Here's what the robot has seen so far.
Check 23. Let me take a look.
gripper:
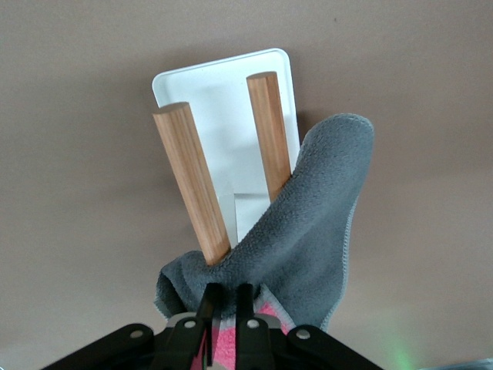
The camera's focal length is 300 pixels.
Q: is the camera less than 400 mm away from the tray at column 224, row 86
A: Yes.
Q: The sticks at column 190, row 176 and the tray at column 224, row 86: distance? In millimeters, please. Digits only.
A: 129
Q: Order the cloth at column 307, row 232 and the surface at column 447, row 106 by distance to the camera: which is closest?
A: cloth at column 307, row 232
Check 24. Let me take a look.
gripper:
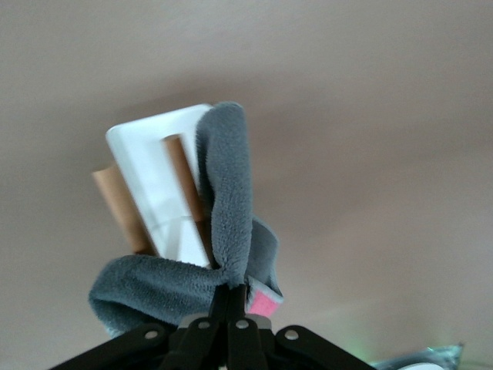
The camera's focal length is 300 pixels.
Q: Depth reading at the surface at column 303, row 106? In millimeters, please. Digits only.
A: 311
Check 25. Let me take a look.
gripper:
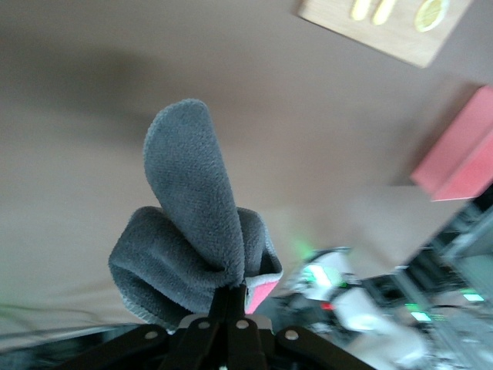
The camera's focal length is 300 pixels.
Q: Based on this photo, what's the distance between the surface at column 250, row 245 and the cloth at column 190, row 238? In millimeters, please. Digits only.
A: 37
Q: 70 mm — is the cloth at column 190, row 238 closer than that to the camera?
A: No.
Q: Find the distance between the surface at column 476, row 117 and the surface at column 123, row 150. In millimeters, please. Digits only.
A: 889
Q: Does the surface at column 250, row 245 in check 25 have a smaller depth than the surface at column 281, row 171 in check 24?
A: Yes.
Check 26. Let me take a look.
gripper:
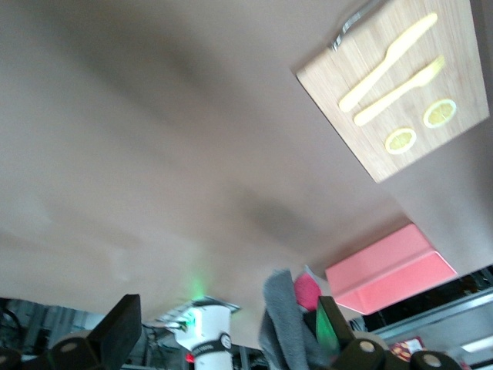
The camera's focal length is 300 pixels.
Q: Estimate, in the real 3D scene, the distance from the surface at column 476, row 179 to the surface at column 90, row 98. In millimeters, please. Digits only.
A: 868
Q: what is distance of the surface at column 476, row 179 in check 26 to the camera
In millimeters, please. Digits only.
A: 744
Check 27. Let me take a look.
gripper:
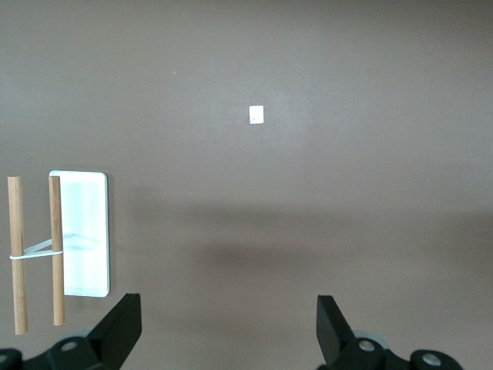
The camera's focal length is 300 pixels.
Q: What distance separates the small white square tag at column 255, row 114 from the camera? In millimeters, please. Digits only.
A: 525
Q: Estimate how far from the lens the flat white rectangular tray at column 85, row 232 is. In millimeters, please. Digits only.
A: 560
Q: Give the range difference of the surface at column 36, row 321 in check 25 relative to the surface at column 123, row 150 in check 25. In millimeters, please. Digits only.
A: 198
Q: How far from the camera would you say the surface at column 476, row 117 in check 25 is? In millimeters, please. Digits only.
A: 801
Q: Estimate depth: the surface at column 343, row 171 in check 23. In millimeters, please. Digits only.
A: 163
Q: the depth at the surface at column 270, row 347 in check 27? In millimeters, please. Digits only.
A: 576
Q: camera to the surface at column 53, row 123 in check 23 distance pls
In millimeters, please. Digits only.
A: 240
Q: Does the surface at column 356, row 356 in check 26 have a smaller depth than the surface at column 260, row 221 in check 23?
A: Yes.
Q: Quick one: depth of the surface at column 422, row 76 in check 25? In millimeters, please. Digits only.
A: 653
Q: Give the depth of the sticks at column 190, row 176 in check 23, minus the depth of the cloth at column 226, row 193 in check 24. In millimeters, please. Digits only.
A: -33
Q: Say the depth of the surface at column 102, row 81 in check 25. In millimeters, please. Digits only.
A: 405
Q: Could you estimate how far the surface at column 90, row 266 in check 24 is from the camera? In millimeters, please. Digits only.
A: 360
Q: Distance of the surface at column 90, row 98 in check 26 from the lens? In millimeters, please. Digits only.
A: 433
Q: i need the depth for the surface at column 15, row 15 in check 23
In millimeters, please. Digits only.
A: 202
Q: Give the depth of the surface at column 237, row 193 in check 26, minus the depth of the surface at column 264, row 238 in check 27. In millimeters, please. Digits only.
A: 83
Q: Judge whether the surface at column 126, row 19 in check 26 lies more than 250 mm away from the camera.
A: Yes.
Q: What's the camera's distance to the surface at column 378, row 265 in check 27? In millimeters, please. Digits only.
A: 547
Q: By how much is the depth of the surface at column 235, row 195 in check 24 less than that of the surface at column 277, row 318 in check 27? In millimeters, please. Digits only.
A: 408
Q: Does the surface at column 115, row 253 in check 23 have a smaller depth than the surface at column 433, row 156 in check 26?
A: Yes.
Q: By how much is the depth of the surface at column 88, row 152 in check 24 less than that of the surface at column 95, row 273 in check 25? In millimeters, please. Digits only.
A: 359
